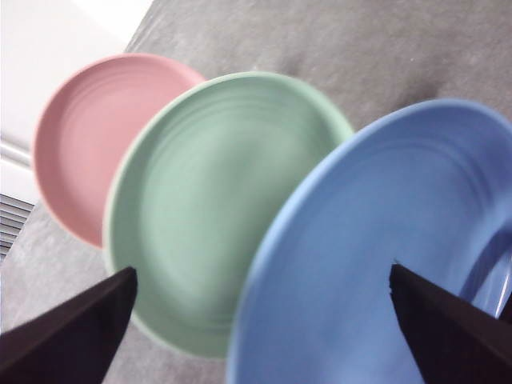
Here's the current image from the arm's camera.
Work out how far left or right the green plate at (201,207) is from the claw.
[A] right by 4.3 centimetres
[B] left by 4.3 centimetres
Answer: [B]
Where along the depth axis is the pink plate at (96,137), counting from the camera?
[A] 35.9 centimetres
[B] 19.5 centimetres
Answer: [A]
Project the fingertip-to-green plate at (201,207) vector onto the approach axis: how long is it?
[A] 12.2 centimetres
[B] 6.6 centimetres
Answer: [A]
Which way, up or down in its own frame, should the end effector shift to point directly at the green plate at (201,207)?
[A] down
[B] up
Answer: [A]
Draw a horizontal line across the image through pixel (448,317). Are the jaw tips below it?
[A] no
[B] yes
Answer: [A]
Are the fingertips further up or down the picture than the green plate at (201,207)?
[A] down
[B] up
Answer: [A]
